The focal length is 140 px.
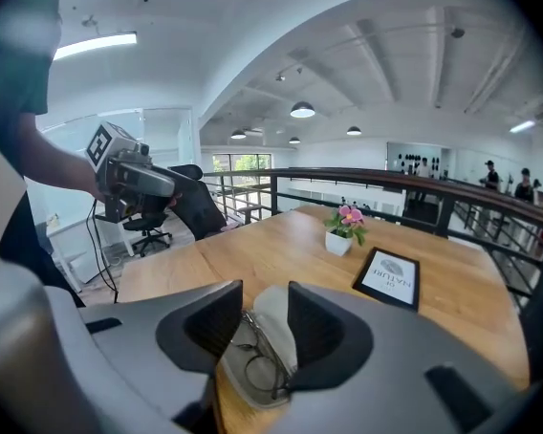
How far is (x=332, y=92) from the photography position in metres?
3.397

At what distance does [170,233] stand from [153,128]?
2300 mm

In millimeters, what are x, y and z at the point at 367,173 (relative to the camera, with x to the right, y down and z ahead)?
(530, -236, 701)

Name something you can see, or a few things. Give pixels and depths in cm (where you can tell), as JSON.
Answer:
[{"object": "dark railing", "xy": [387, 177], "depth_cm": 62.1}, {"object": "glasses", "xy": [261, 364]}]

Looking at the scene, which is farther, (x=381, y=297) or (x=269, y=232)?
(x=269, y=232)

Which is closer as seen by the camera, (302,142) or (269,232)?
(269,232)

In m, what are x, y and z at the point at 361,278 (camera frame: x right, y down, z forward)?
(0.213, 0.145, 0.298)

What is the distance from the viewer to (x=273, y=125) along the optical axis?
18.083ft

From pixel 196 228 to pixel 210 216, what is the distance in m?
0.218

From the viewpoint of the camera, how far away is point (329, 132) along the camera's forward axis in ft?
17.039

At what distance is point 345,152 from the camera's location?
5.232m

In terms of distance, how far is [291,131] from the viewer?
6.037 m

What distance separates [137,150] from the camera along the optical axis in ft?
0.587

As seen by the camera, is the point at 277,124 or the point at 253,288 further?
the point at 277,124

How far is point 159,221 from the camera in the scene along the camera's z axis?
74.46 inches

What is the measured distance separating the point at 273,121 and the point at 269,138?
745 millimetres

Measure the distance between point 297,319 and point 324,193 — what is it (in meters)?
5.694

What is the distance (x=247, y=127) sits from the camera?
5.171m
